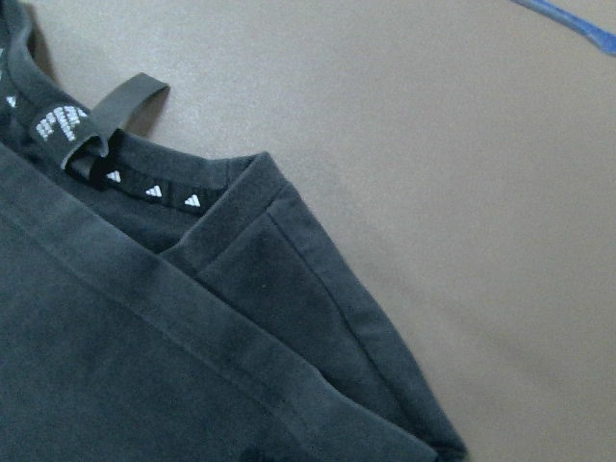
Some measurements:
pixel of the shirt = 193,366
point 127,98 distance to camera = 20 cm
